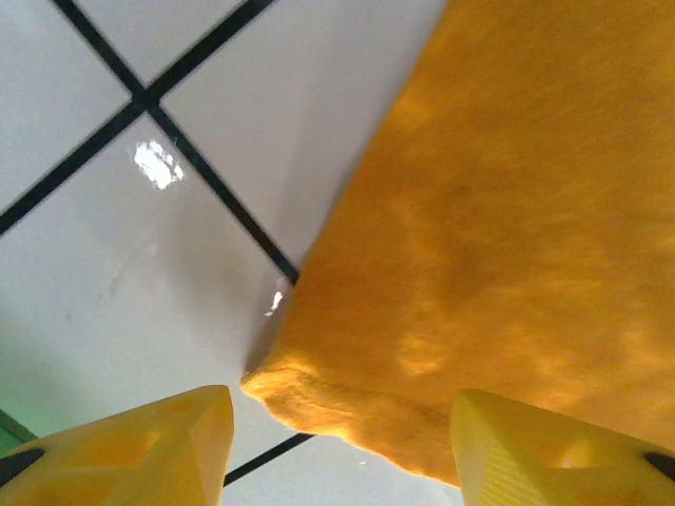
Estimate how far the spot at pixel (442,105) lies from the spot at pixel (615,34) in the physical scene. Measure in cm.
3.8 centimetres

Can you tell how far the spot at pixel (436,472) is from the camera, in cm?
Maybe 12.9 centimetres.

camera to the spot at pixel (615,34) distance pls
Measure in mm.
Roughly 88 millimetres from the viewpoint.

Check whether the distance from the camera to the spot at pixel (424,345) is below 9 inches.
yep

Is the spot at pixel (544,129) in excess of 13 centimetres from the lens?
nope

